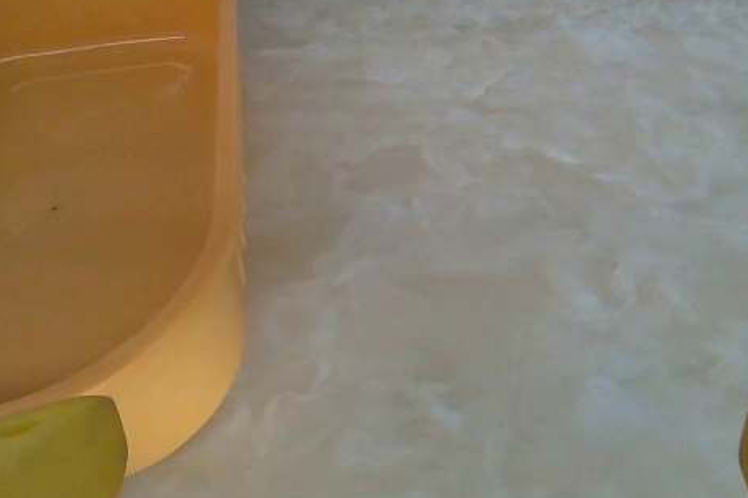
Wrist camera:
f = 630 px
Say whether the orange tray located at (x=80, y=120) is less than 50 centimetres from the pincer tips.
Yes.
